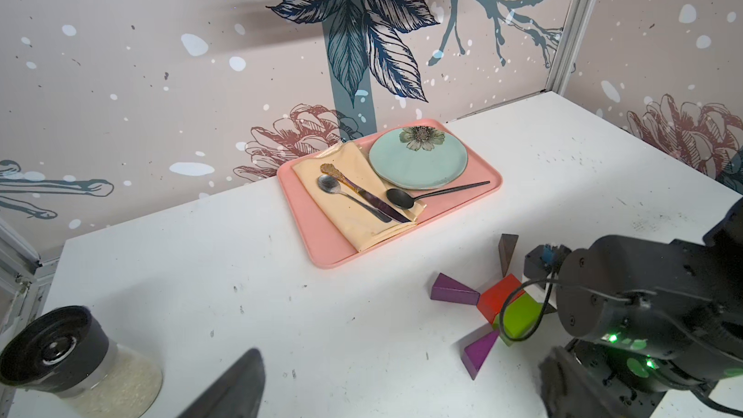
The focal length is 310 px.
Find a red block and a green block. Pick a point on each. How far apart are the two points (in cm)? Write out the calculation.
Red block: pixel (491, 301), depth ≈ 40.0 cm
Green block: pixel (524, 310), depth ≈ 39.0 cm
Offset in the image plane ≈ 4.0 cm
Depth offset = 40.0 - 39.0 = 1.0 cm
Distance = sqrt(offset in the image plane^2 + depth offset^2) = sqrt(4.0^2 + 1.0^2) = 4.1 cm
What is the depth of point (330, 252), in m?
0.484
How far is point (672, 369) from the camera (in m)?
0.219
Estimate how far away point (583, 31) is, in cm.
81.3
